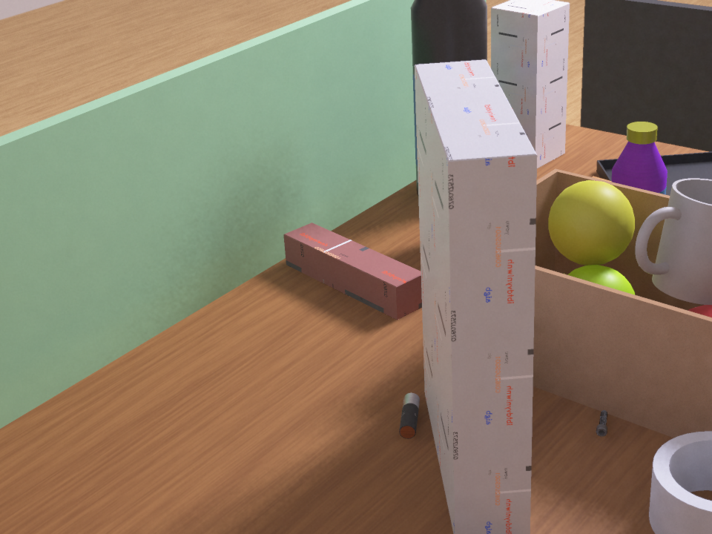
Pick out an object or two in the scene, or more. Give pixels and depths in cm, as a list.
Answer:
- box (534, 69): 144.5 cm
- battery (409, 415): 100.7 cm

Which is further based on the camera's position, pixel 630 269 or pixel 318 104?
pixel 318 104

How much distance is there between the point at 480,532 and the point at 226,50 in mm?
643

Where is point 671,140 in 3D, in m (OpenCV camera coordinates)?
(0.479, -0.192, 1.778)

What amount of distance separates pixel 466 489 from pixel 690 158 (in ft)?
2.550

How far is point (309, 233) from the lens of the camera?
128.4 centimetres

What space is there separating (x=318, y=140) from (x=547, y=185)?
1.146 ft

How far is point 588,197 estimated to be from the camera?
3.543 feet

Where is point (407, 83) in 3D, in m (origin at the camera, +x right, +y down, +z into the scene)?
(0.068, -0.243, 1.551)

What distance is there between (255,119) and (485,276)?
1.995 ft

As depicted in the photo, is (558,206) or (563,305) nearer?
(563,305)

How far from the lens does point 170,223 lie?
4.125 ft

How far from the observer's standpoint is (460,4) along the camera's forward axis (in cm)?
131.5

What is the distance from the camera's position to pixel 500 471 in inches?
33.61

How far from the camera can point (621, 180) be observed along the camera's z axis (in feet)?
3.925

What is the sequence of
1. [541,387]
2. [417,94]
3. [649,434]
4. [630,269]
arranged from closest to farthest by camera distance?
1. [417,94]
2. [649,434]
3. [541,387]
4. [630,269]

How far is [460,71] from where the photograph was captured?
2.941 feet

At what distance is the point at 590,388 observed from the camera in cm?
102.0
